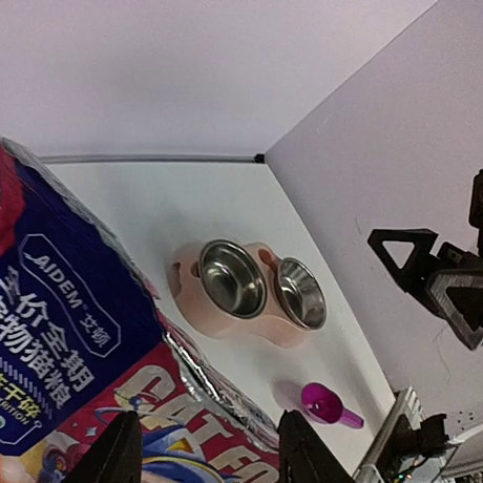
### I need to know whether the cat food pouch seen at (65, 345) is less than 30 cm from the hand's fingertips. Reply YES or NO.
YES.

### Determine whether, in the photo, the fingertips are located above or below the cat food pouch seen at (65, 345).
Below.

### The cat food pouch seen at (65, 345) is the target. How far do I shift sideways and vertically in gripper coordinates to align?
Left: 7.5 cm; down: 3.4 cm.

